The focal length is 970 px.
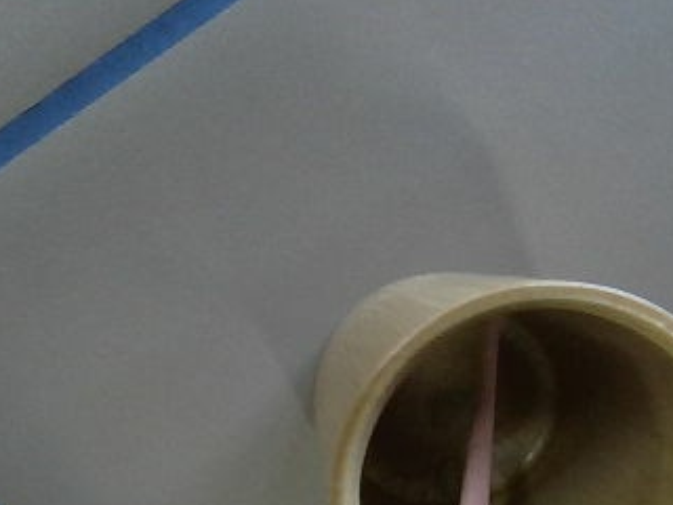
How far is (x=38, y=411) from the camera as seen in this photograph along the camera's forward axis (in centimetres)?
30.9

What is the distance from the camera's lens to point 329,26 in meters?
0.313

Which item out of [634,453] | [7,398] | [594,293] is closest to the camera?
[594,293]

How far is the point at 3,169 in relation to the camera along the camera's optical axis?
308mm

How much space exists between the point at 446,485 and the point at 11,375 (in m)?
0.146

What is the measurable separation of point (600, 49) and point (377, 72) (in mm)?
69

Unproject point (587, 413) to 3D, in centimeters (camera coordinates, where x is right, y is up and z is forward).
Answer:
(7.2, -4.6, 28.0)

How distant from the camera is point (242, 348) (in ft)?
1.022

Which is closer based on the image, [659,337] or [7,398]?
[659,337]

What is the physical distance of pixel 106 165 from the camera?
0.310 metres

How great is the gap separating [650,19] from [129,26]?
162 millimetres

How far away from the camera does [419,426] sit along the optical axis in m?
0.311

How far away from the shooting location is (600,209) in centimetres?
31.7

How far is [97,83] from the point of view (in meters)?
0.310

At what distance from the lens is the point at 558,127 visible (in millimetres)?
316

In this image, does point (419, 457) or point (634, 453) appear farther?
point (419, 457)

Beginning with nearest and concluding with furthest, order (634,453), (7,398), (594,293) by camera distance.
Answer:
(594,293) → (634,453) → (7,398)

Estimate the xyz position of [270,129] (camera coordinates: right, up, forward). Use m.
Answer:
(-0.021, 0.039, 0.312)

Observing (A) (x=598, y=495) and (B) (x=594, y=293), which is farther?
(A) (x=598, y=495)

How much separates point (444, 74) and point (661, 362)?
135 millimetres

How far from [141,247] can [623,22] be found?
16.6 cm

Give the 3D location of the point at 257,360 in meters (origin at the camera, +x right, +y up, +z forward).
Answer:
(-0.025, -0.035, 0.312)

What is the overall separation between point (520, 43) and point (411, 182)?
5.4 cm
